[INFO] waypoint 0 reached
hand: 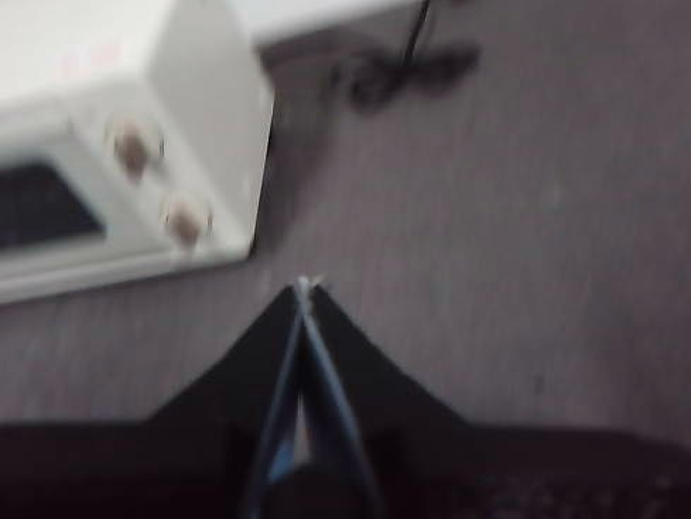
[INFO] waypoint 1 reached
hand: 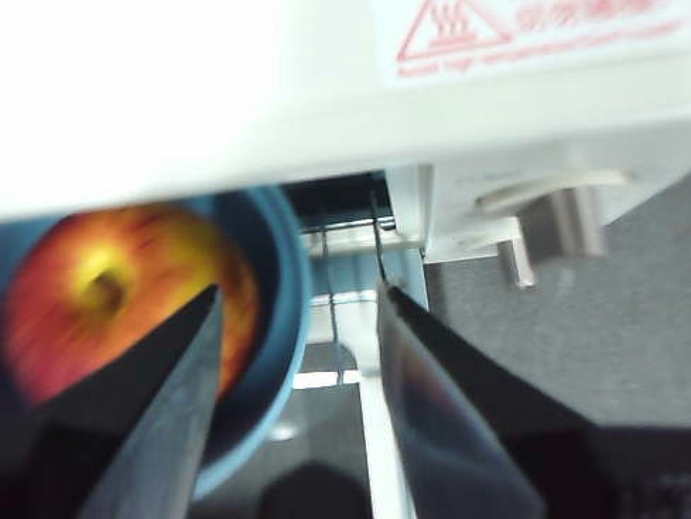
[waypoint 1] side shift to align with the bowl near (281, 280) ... 0.7 centimeters left
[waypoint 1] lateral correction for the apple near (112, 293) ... left
